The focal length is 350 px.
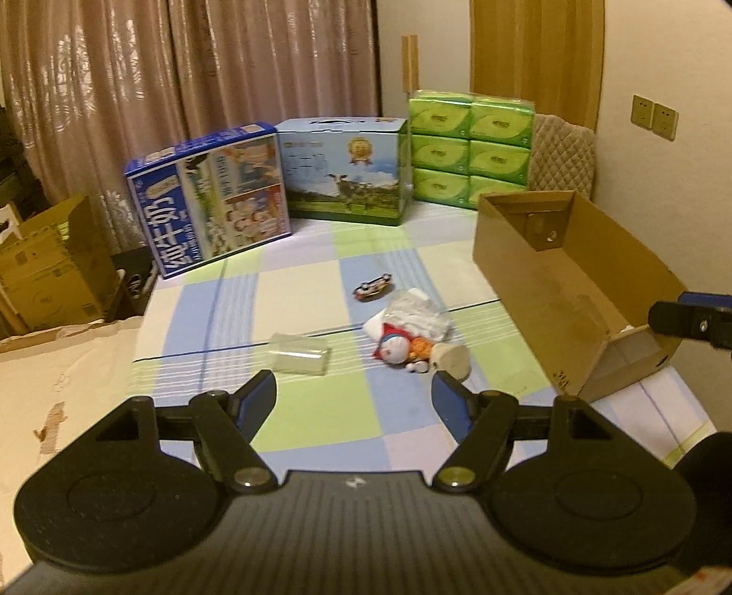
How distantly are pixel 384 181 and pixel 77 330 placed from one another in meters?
1.079

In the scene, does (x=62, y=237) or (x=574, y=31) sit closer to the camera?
(x=574, y=31)

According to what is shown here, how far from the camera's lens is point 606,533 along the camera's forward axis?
1.48 inches

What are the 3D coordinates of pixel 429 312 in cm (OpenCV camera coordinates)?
(8.7, 2.0, 46.9)

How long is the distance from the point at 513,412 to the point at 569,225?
2.076 ft

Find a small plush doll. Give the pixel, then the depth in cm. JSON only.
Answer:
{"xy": [395, 348], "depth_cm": 41.9}

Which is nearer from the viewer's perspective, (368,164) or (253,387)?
(253,387)

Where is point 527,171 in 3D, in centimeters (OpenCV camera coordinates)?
(33.6, -25.8, 63.4)

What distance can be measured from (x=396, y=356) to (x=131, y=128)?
157.1cm

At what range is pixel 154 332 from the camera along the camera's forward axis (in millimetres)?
491

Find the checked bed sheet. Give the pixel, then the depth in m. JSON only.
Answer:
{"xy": [280, 294], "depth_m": 0.558}

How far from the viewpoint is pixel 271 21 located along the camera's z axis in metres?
1.085

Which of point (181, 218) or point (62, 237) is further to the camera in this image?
point (62, 237)

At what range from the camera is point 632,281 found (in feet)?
1.439

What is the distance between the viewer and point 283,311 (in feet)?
1.727

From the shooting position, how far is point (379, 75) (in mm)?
1330

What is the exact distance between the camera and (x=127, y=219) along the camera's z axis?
1440 mm

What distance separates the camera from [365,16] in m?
1.144

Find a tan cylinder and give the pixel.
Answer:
[451, 363]

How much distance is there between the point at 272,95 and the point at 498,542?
1.612 meters
